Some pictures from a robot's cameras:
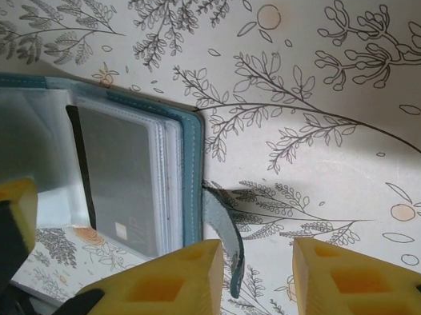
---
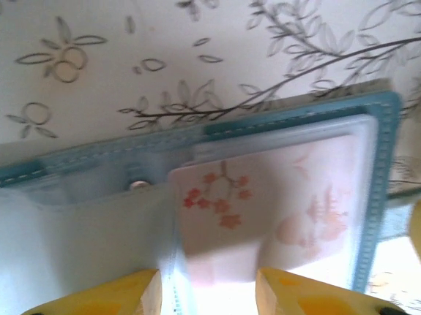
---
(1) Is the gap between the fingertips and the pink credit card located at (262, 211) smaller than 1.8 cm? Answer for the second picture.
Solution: no
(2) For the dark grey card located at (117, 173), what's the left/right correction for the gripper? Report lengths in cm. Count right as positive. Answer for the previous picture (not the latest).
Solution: -7.5
